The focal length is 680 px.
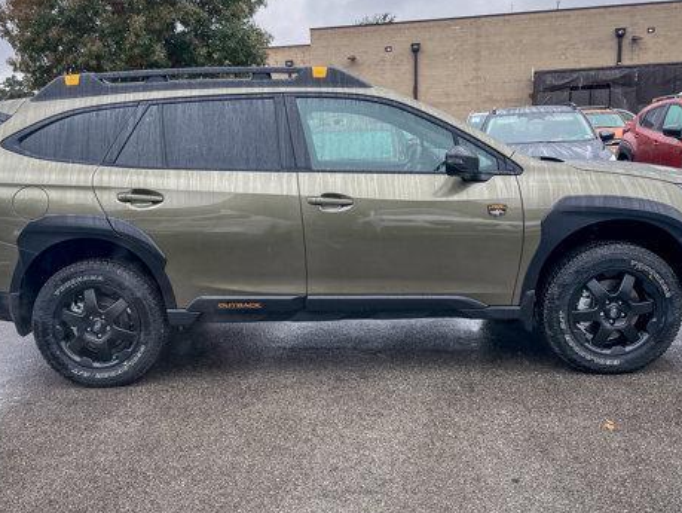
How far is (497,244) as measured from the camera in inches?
159

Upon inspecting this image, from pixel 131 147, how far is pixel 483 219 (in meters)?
2.14

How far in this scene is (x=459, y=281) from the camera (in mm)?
4100

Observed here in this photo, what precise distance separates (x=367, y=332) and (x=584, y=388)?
172 centimetres

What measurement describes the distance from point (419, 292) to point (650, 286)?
1371 mm

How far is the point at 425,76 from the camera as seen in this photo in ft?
105

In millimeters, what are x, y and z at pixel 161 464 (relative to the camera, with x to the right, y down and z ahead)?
(-865, 1001, 3189)

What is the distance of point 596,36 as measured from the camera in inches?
1212

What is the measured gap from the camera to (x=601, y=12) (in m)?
30.6

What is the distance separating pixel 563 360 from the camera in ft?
13.9

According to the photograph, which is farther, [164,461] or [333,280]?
[333,280]

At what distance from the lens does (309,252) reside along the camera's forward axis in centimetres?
400

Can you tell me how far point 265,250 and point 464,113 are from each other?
29.2 meters

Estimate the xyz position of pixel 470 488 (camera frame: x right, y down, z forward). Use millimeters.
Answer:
(562, 1010, 2938)

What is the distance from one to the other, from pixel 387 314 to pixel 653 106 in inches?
357

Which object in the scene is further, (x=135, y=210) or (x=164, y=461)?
(x=135, y=210)

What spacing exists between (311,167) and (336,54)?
30047mm

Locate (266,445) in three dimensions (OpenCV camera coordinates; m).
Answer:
(-0.38, 0.95, 3.37)

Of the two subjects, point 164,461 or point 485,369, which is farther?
point 485,369

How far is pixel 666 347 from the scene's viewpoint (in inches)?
165

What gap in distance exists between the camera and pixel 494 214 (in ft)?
13.1
